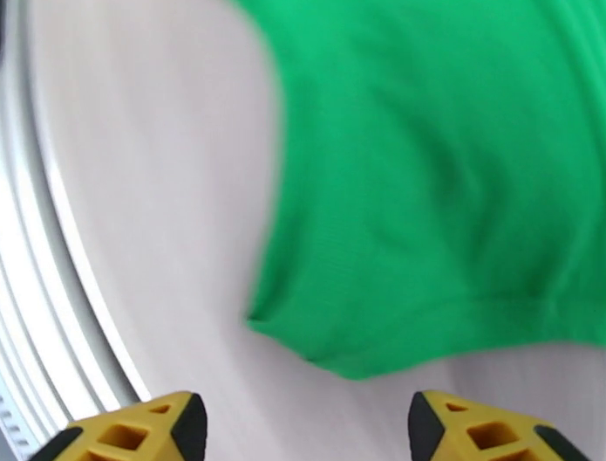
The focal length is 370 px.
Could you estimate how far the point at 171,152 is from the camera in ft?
0.48

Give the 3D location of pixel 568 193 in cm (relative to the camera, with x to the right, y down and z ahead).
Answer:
(13.0, -1.8, 14.3)

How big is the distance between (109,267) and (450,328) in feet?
0.51

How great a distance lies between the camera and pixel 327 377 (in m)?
0.15

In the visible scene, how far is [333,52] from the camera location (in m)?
0.14

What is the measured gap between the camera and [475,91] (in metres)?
0.14

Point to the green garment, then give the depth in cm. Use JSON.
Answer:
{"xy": [456, 136], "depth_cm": 14.4}

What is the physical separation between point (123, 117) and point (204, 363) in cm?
11.6

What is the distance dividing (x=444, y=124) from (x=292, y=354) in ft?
0.38

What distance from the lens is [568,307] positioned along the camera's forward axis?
5.71 inches

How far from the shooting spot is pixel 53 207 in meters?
0.15

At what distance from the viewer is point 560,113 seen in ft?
0.47

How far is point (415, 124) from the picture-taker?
0.14 m

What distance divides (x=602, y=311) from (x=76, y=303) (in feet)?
0.91

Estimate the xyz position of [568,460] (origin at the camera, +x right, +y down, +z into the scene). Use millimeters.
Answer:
(52, 45, 44)
